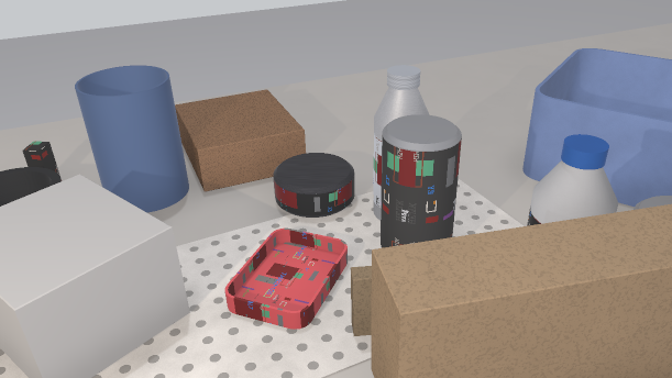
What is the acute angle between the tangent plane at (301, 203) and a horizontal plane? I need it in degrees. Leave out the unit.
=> 90
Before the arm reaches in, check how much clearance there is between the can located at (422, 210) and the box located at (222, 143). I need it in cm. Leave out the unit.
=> 16.1
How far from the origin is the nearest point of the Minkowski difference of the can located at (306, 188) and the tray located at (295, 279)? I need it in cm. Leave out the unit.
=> 4.2
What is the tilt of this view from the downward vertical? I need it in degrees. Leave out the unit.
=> 59
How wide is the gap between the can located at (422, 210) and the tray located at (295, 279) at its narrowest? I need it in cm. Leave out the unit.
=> 3.3
